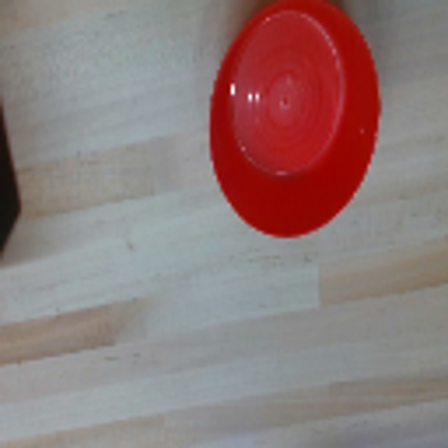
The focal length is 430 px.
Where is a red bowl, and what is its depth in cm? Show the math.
Pixel: (295, 117)
Endpoints: (211, 119), (376, 119)
Span in pixels = 376 - 211 = 165 px
Physical span ~ 11.5 cm
Depth = focal length * physical span / span in pixels = 430 * 11.5 / 165 = 30.0 cm
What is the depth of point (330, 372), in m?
0.415
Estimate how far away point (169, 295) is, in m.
0.376
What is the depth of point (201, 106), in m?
0.314
